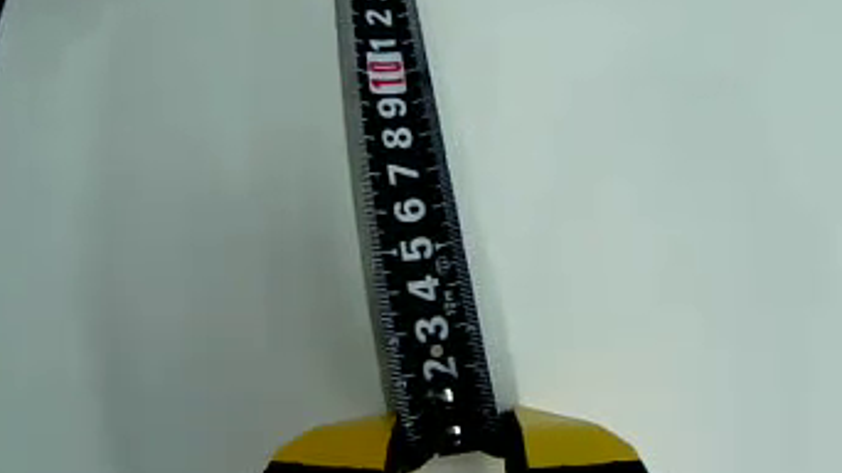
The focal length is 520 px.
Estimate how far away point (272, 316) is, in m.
0.14
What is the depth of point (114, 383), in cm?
13.0
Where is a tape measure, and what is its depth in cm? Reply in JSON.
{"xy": [417, 272], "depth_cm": 12.1}
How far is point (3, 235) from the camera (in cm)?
14.6
